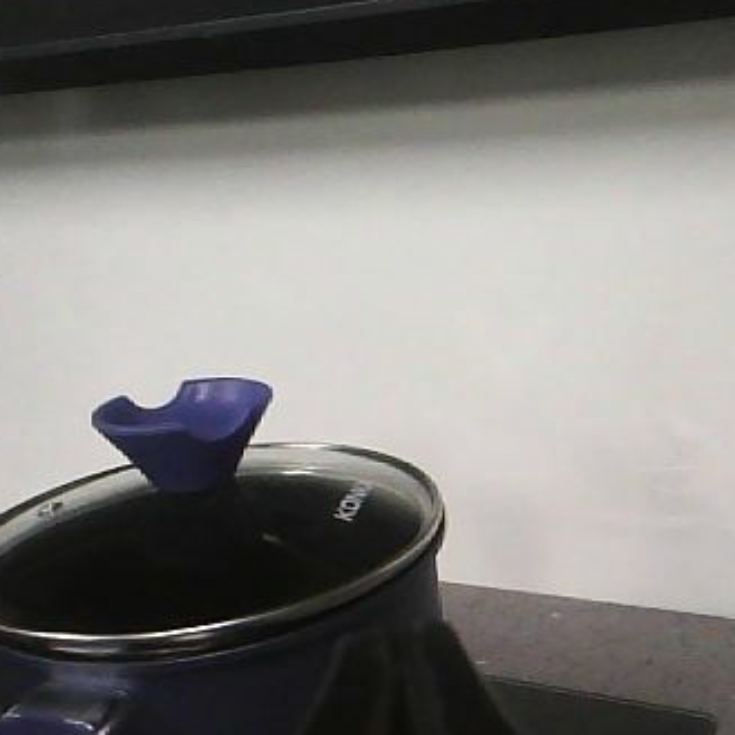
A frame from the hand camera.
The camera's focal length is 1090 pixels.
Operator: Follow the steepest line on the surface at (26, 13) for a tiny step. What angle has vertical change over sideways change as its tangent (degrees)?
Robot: 88
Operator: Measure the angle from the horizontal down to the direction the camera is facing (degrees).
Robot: 16
